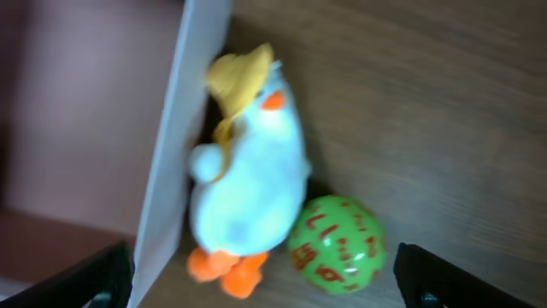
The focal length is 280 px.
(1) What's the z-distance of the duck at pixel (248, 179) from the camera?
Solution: 165 mm
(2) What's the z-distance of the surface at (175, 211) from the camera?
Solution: 189 mm
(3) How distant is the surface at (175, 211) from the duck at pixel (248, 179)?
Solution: 62 mm
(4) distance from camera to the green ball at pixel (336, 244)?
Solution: 164 mm
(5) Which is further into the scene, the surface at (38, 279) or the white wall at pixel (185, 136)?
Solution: the surface at (38, 279)
